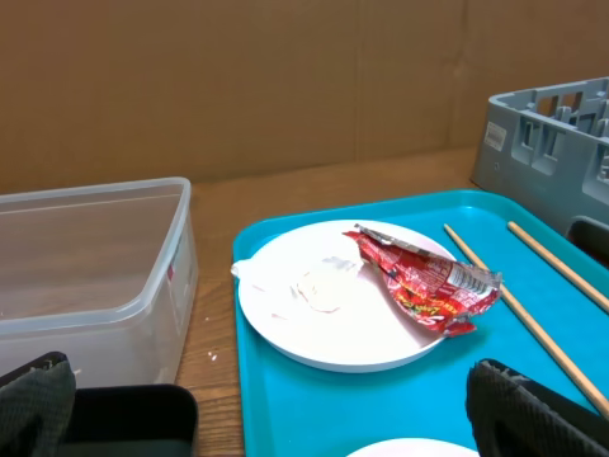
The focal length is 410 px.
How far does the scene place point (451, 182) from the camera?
0.548 meters

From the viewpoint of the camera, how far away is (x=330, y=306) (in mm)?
350

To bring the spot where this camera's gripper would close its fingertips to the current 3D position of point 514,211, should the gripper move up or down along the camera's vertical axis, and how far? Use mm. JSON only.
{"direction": "up", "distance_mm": 52}

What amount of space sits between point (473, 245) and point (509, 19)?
0.336 metres

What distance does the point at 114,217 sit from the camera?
1.246 ft

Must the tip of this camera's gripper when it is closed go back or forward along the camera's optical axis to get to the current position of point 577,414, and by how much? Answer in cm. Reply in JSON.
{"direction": "back", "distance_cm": 2.5}

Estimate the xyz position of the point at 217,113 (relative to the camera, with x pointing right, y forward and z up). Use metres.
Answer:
(-0.122, 0.567, 0.160)

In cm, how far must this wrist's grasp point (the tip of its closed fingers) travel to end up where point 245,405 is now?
18.8

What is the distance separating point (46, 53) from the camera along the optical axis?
50.5 centimetres

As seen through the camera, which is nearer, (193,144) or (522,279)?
(522,279)

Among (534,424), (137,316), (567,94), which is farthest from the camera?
(567,94)

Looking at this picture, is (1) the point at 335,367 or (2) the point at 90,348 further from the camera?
(1) the point at 335,367

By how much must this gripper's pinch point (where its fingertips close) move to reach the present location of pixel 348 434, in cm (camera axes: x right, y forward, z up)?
(3.5, 16.2, -9.4)

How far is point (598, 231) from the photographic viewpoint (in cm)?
38.4

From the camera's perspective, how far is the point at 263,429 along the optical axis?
0.857 ft

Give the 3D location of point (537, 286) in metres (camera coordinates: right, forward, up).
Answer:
(0.195, 0.361, -0.049)

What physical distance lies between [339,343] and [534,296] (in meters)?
0.169

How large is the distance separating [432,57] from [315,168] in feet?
0.706

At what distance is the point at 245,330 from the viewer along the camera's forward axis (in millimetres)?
321

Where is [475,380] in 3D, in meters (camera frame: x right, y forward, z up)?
(0.039, 0.096, -0.035)

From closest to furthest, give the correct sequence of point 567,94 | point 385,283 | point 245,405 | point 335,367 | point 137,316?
1. point 137,316
2. point 245,405
3. point 335,367
4. point 385,283
5. point 567,94

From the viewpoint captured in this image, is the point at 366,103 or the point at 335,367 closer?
the point at 335,367

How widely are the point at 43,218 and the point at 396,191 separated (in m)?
0.400

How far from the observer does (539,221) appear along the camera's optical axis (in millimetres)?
419

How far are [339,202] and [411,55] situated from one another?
8.85 inches

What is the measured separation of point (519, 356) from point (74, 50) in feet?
1.926

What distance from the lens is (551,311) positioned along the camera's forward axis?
0.336 metres
